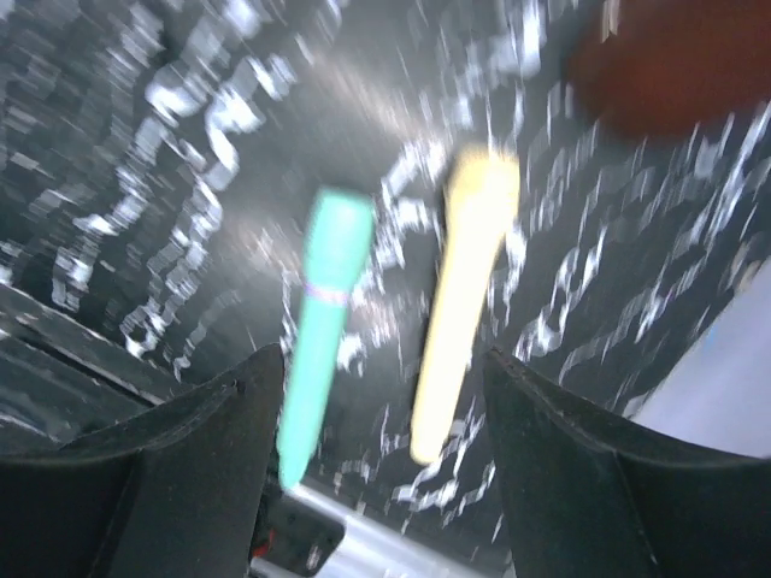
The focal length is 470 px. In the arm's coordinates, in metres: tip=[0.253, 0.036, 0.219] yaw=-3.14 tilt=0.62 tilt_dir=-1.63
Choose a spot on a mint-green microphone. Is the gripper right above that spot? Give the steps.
Mint-green microphone: at (341, 229)
Going straight down, the gripper lands at: (371, 253)
Gap right in the image ≈ -0.020 m
Gap up in the image ≈ 0.021 m
Image right, in the arm's axes = (cos(yaw), sin(yaw)) = (cos(-3.14), sin(-3.14)) = (-1.000, -0.002)
Image up, in the arm's axes = (-sin(yaw), cos(yaw)) = (0.002, -1.000)
Move = gap right * image right + gap up * image up = -0.020 * (-1.000, -0.002) + 0.021 * (0.002, -1.000) = (0.020, -0.021) m
Target = tip + move = (0.253, 0.036) + (0.020, -0.021) = (0.273, 0.015) m
Distance to move = sqrt(0.020^2 + (-0.021)^2) = 0.029 m
Lined up (within 0.02 m)? 0.029 >= 0.02, so no
